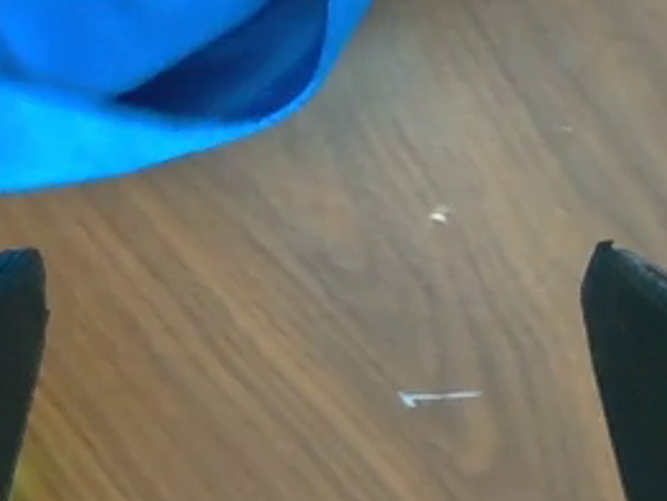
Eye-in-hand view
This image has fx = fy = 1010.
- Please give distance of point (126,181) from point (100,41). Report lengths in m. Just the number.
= 0.066
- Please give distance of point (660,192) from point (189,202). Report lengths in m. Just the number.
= 0.132
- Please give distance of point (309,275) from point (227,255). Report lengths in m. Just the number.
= 0.025
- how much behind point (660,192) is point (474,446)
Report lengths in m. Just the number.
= 0.052
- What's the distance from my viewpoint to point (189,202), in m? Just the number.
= 0.295
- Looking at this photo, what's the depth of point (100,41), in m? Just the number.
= 0.239
